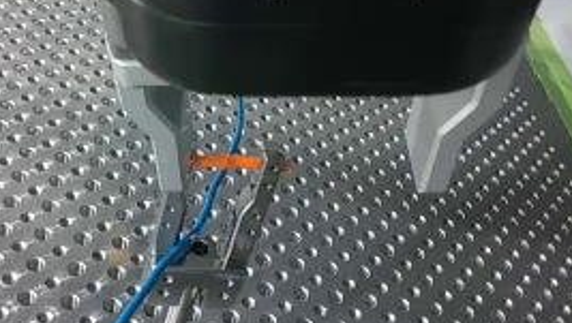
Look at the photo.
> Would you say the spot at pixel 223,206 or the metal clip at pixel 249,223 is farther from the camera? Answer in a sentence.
Depth comparison of the spot at pixel 223,206 and the metal clip at pixel 249,223: the farther is the spot at pixel 223,206.
